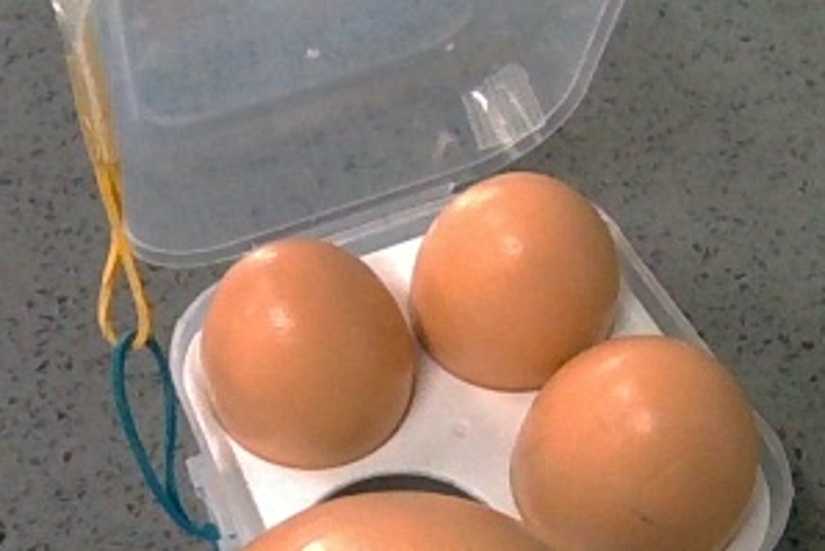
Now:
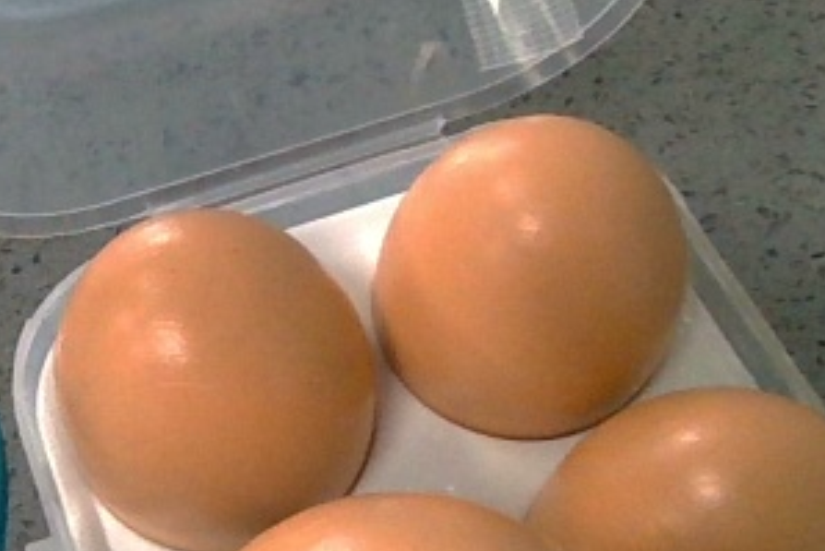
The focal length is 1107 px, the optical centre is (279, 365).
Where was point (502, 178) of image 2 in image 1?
[489, 215]
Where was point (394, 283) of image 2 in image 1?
[423, 289]
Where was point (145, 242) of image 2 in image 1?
[261, 260]
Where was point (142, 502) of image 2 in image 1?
[259, 432]
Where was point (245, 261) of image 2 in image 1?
[325, 269]
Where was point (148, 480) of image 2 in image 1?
[267, 410]
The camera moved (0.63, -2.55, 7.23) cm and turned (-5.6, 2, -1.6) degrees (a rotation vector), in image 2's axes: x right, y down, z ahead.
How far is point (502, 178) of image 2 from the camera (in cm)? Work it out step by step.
Same point in image 1: (489, 215)
Lens distortion: small
With the camera's turn undone = (489, 215) rotated by (5.6, -2, 1.6) degrees = (458, 110)
Shift in y = 110 − 178 = -68 px
Pixels from centre = 110 − 365 = -255 px
Depth = (focal length × move down − pixels from centre × move ahead) / shift = (1107 × (-2.55) − (-255) × 7.23) / (-68) = (-2822.85 − (-1843.65)) / (-68) = -979.2 / (-68) = 14.4 cm
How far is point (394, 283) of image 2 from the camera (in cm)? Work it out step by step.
Same point in image 1: (423, 289)
Lens distortion: small
With the camera's turn undone = (423, 289) rotated by (5.6, -2, 1.6) degrees = (389, 183)
Shift in y = 183 − 283 = -100 px
Pixels from centre = 183 − 365 = -182 px
Depth = (focal length × move down − pixels from centre × move ahead) / shift = (1107 × (-2.55) − (-182) × 7.23) / (-100) = (-2822.85 − (-1315.86)) / (-100) = -1506.99 / (-100) = 15.1 cm
